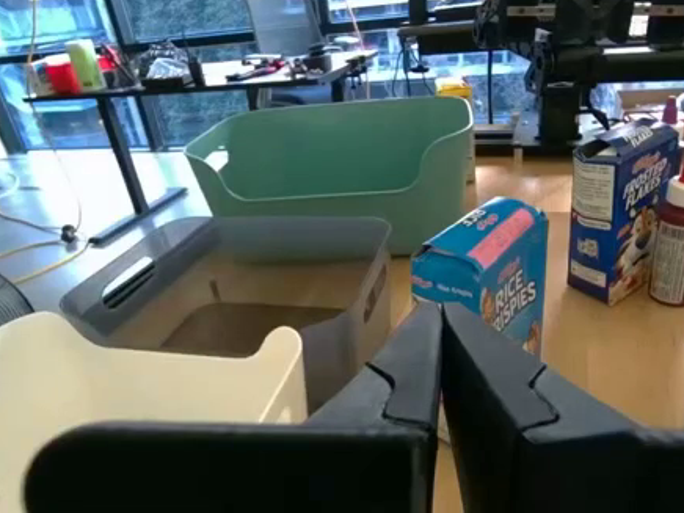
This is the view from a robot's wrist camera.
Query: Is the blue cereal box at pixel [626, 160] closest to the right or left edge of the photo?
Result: right
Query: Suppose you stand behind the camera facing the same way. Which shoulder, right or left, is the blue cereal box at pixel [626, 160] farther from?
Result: left
